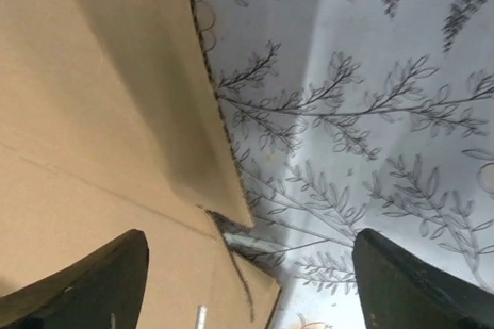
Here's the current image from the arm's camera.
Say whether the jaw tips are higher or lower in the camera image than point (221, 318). higher
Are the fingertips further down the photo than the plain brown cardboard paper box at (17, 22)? yes
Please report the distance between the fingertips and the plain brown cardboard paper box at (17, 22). 5.1 inches
